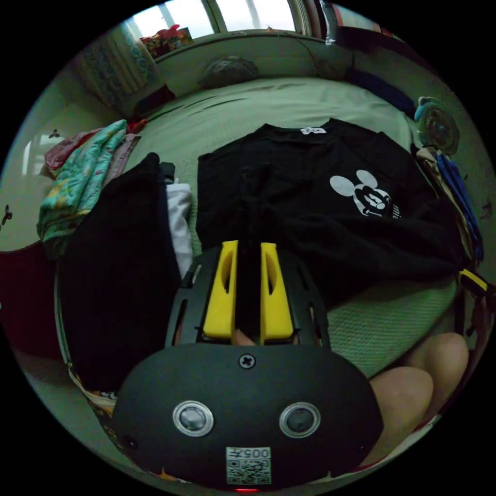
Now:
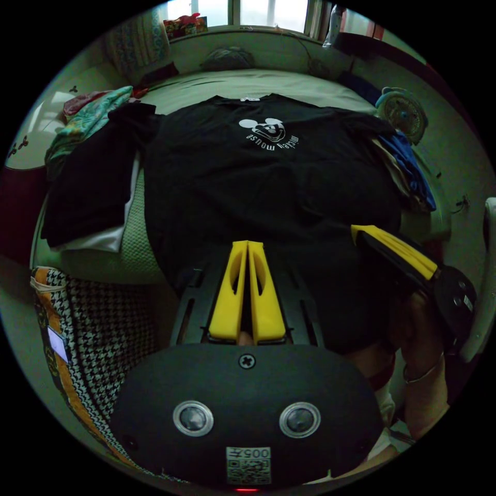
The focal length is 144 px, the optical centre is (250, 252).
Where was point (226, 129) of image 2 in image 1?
[327, 212]
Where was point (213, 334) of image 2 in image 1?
on the gripper
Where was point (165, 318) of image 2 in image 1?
hidden
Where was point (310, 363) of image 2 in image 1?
on the gripper
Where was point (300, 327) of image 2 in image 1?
on the gripper
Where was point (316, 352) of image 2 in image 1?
on the gripper
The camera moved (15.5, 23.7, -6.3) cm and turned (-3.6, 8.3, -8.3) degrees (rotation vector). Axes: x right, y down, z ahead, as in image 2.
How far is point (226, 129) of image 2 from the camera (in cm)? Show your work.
In image 1: (327, 212)
Lens distortion: too large to triangulate
Estimated depth ~ 27.0 cm
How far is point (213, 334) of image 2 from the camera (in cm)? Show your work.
In image 1: it moves with the camera, so can't triangulate
Estimated depth ~ 6.2 cm
